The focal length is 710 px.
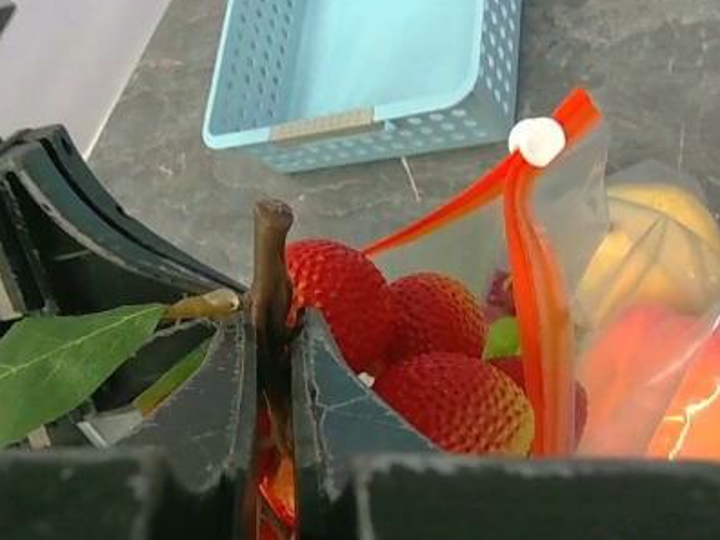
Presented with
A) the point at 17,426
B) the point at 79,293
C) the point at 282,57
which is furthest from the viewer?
the point at 282,57

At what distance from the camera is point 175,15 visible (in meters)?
0.711

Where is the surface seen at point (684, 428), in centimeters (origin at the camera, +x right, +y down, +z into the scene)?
(11.6, 5.7, 27.1)

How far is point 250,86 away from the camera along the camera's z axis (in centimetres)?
53.5

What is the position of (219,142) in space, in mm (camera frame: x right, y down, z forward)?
(-99, -89, 486)

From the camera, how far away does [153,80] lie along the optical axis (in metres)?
0.697

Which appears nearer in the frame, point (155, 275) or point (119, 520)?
point (119, 520)

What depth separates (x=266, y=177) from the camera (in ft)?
1.873

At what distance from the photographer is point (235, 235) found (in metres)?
0.571

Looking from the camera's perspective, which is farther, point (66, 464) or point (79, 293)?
point (79, 293)

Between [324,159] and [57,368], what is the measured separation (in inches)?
15.94

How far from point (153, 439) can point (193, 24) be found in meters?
0.679

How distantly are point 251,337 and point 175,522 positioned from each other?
0.282 feet

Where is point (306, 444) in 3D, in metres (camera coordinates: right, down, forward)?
(-0.006, 0.020, 0.081)

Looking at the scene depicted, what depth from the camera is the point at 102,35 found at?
2.479 feet

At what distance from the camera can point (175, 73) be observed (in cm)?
68.1

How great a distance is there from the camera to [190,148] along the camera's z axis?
2.084ft

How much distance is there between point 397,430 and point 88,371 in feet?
0.221

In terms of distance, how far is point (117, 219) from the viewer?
0.248m

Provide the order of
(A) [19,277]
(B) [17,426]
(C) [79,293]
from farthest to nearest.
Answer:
(C) [79,293] → (A) [19,277] → (B) [17,426]

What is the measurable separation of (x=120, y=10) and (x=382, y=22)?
1.209 feet

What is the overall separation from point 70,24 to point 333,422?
0.764 metres

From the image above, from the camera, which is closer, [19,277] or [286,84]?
[19,277]
